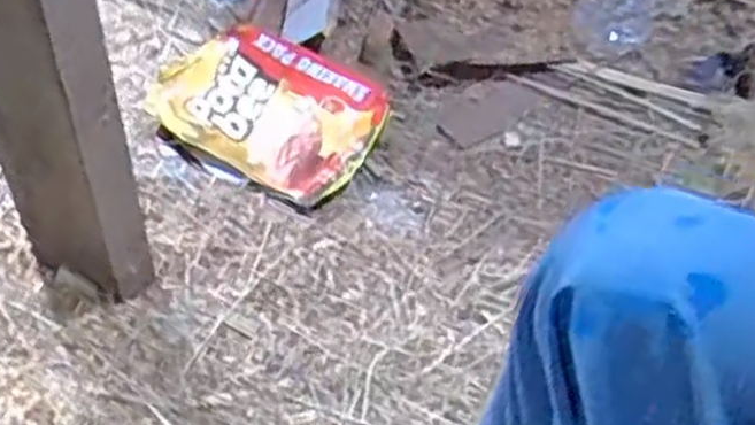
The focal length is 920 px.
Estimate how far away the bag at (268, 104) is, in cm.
117.8
